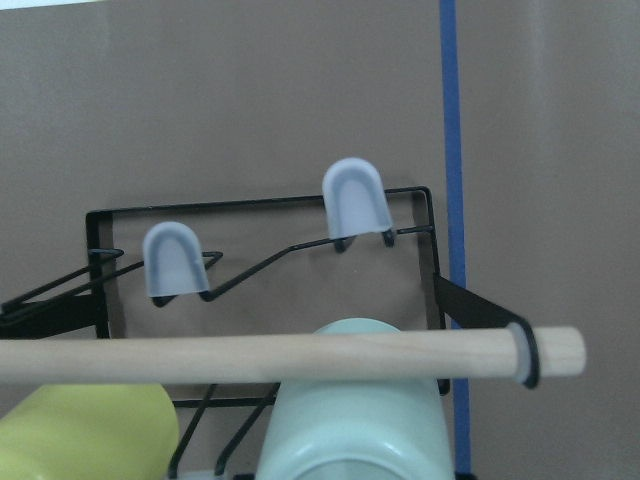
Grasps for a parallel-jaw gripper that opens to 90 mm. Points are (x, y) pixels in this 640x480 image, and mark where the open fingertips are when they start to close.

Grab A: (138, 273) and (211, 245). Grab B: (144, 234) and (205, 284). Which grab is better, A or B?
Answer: A

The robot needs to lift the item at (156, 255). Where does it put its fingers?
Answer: [[139, 275], [210, 243]]

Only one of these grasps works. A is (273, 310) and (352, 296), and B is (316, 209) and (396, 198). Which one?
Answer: B

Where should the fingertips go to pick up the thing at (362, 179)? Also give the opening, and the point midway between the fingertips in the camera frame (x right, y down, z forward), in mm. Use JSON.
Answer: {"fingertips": [[308, 210], [403, 189]], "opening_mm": 46, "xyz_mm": [17, -20, 223]}

